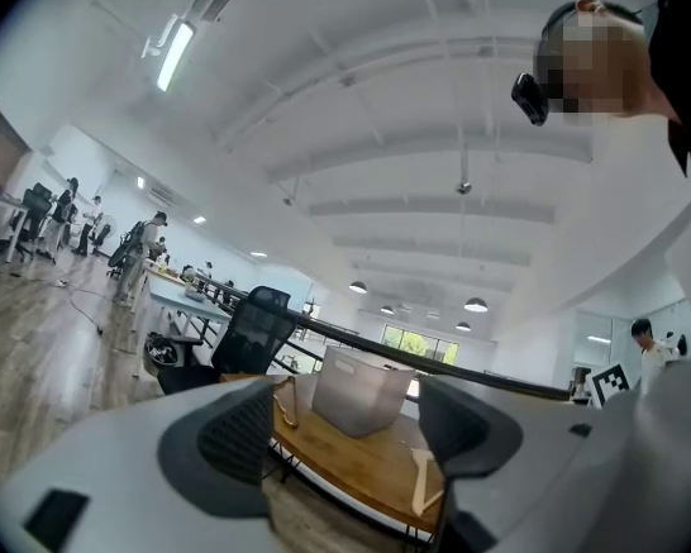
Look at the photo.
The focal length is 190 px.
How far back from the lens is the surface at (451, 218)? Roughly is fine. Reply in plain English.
I'd say 11 ft.

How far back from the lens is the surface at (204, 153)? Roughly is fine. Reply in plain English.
I'd say 9 ft.

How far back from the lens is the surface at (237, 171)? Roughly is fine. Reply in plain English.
I'd say 11 ft.

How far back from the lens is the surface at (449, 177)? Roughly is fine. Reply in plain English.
I'd say 9 ft.

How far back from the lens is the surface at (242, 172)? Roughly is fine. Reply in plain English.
I'd say 12 ft.

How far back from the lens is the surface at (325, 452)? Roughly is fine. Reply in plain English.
I'd say 1 ft.

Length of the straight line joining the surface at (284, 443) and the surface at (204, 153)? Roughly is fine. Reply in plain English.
They're about 15 ft apart.

